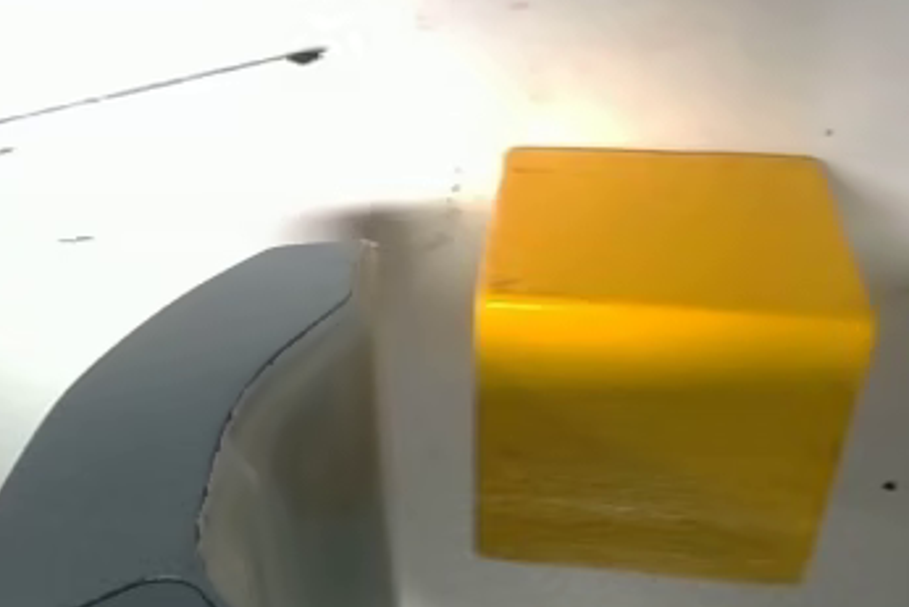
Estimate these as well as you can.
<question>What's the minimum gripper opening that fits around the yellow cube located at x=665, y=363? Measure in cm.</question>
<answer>4.1cm</answer>
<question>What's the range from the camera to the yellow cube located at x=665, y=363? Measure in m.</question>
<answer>0.110m</answer>
